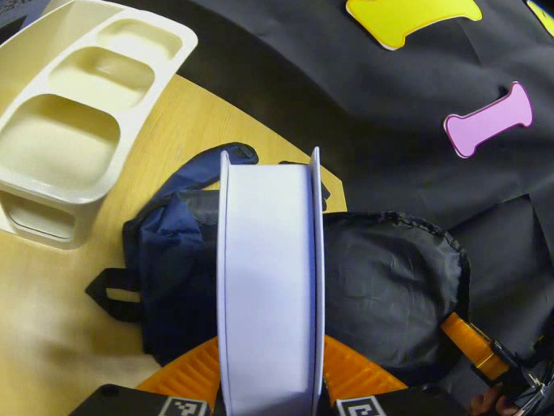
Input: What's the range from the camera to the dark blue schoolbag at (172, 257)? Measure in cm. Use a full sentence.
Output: Measured from the camera, the dark blue schoolbag at (172, 257) is 26.5 cm away.
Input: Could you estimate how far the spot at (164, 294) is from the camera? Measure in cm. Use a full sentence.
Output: The spot at (164, 294) lies at roughly 23.9 cm from the camera.
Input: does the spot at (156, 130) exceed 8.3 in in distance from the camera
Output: Yes
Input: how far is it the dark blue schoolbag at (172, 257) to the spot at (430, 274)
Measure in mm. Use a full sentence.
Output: The distance separating the dark blue schoolbag at (172, 257) and the spot at (430, 274) is roughly 284 mm.
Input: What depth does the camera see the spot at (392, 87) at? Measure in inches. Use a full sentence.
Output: In camera coordinates, the spot at (392, 87) has a depth of 17.2 in.
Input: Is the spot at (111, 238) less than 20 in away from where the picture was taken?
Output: Yes
